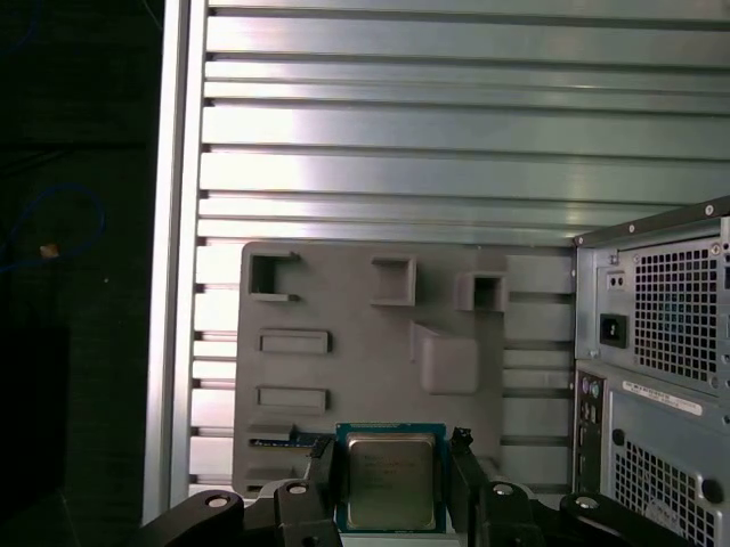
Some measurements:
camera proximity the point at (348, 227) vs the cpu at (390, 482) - The cpu at (390, 482)
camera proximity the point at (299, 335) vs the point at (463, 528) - The point at (463, 528)
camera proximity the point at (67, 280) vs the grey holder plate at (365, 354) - The grey holder plate at (365, 354)
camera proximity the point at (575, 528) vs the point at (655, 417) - The point at (575, 528)
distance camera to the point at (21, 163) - 123.9 centimetres
